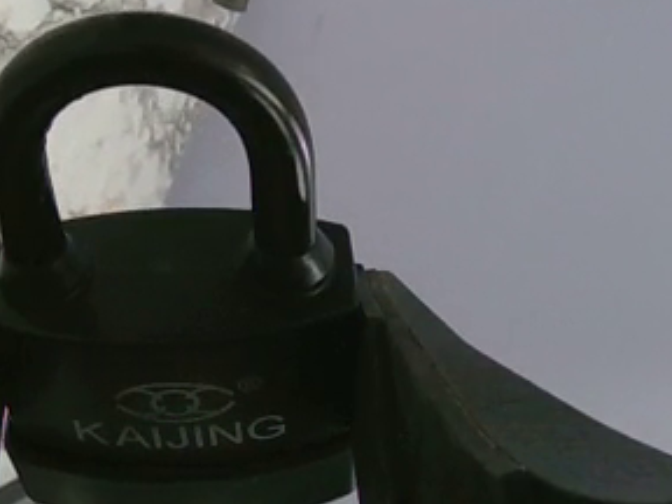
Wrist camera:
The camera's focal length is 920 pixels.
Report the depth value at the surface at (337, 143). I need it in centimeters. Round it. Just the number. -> 87
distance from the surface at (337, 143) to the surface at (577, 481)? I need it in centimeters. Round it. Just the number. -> 81
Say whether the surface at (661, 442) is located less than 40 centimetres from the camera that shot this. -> No
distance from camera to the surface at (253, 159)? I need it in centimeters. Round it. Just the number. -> 11
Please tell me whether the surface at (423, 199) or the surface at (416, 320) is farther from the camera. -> surface at (423, 199)
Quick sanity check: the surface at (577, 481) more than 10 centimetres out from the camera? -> No
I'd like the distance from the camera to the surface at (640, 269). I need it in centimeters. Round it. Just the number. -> 86
